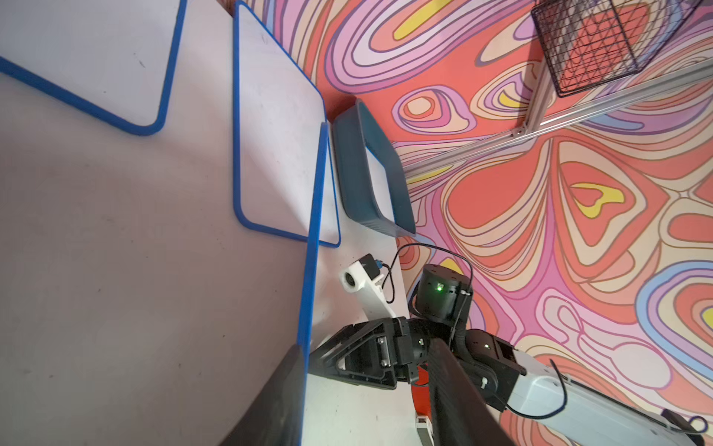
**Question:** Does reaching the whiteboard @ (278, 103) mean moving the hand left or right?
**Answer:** Left, no doubt.

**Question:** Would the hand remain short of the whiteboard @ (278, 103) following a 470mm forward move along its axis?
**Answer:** No

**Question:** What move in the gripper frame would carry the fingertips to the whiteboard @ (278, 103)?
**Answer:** Move the gripper 115mm to the left, 66mm up and 331mm forward.

